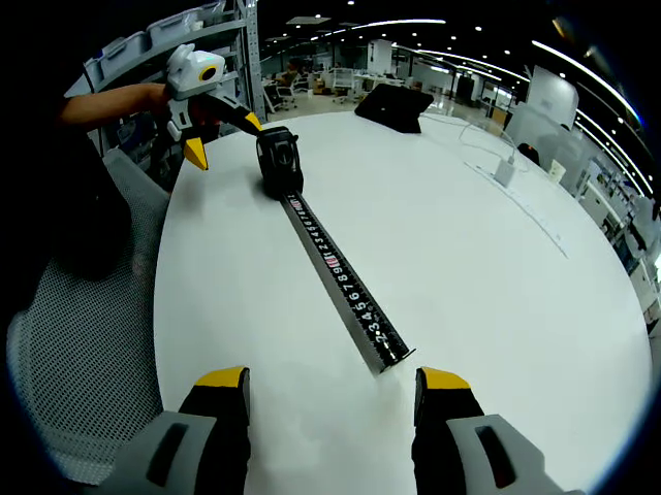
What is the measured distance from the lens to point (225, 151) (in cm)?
41.2

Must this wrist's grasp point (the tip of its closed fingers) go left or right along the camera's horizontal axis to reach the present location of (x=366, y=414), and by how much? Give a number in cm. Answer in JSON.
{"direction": "right", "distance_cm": 1.9}

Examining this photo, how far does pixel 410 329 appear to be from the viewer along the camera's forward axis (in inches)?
6.55

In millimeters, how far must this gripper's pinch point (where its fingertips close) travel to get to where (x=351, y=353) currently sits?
33

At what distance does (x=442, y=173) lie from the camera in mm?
334

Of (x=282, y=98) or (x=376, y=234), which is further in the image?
(x=282, y=98)

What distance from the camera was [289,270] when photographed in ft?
0.67

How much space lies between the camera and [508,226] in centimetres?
25.6

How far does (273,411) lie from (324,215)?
209mm

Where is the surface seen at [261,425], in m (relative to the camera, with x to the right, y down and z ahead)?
(-0.051, 0.117, 0.118)

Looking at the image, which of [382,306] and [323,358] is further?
[382,306]

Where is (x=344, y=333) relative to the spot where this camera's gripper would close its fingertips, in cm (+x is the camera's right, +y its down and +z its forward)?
(0.5, -0.5, 4.0)

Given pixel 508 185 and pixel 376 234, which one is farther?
pixel 508 185

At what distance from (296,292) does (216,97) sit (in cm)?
30.6

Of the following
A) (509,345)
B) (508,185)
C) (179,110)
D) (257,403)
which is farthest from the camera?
(508,185)

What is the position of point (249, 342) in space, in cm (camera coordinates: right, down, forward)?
(-6.7, 6.5, 15.8)

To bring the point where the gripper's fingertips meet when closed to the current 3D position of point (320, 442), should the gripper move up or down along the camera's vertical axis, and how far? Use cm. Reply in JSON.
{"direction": "down", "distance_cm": 6.3}

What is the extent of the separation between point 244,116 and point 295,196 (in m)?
0.15

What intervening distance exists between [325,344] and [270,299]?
2.49 inches

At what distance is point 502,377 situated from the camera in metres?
0.13

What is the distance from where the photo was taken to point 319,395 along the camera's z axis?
135mm

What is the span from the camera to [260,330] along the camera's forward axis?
0.543 ft

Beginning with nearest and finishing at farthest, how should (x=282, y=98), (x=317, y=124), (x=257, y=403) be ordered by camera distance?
(x=257, y=403) < (x=317, y=124) < (x=282, y=98)

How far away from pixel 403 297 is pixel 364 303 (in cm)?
4.1

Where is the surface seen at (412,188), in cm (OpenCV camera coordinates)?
(11.8, -10.9, 29.5)

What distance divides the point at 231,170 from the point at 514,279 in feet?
1.53

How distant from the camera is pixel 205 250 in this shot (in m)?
0.22
